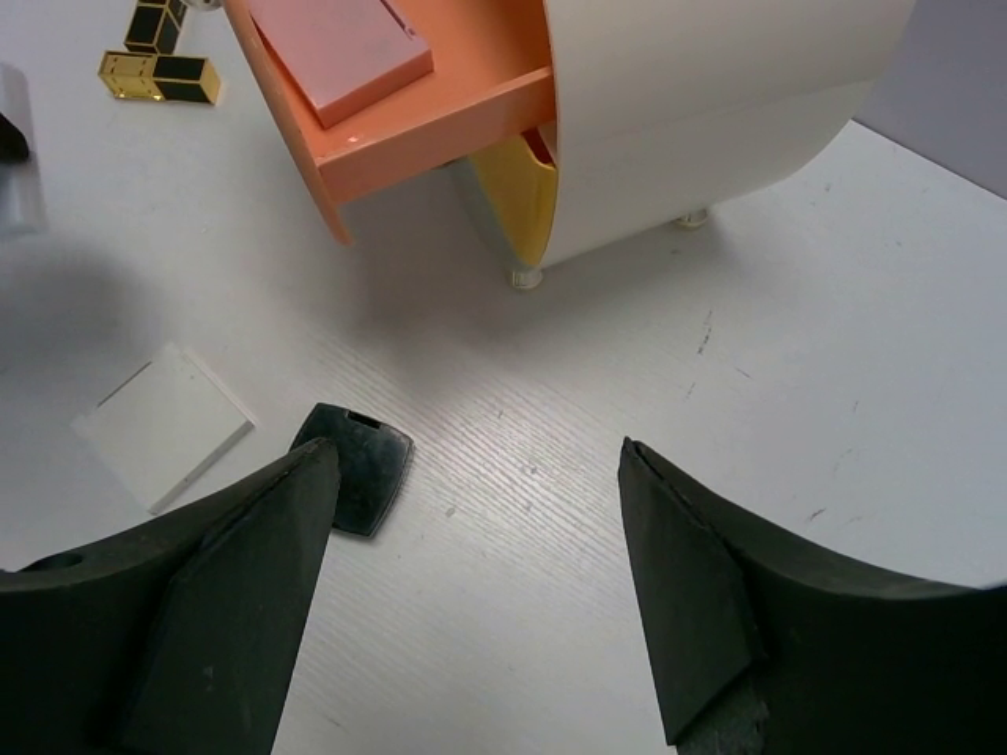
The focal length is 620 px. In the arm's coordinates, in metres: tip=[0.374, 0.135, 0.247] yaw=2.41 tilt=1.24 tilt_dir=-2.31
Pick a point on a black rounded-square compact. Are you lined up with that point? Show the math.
Black rounded-square compact: at (357, 466)
Where the gripper would land if lowered vertically: (477, 548)
Error right in the picture ≈ -0.071 m
Error up in the picture ≈ 0.043 m
Picture right, in the arm's axes = (cos(yaw), sin(yaw)) = (cos(2.41), sin(2.41)) = (-0.744, 0.668)
Picture up, in the arm's axes = (-sin(yaw), cos(yaw)) = (-0.668, -0.744)
Move = error right · picture right + error up · picture up = -0.071 · (-0.744, 0.668) + 0.043 · (-0.668, -0.744) = (0.024, -0.079) m
Target = tip + move = (0.374, 0.135) + (0.024, -0.079) = (0.398, 0.056) m
Length of the move = √(0.024² + (-0.079)²) = 0.083 m
Lined up (within 0.02 m)? 0.083 ≥ 0.02, so no
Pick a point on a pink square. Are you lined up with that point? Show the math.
Pink square: at (339, 47)
Where the gripper would land if lowered vertically: (477, 548)
Error right in the picture ≈ -0.059 m
Error up in the picture ≈ 0.170 m
Picture right, in the arm's axes = (cos(yaw), sin(yaw)) = (cos(2.41), sin(2.41)) = (-0.744, 0.668)
Picture up, in the arm's axes = (-sin(yaw), cos(yaw)) = (-0.668, -0.744)
Move = error right · picture right + error up · picture up = -0.059 · (-0.744, 0.668) + 0.170 · (-0.668, -0.744) = (-0.070, -0.166) m
Target = tip + move = (0.374, 0.135) + (-0.070, -0.166) = (0.304, -0.031) m
Length of the move = √((-0.070)² + (-0.166)²) = 0.180 m
Lined up (within 0.02 m)? 0.180 ≥ 0.02, so no
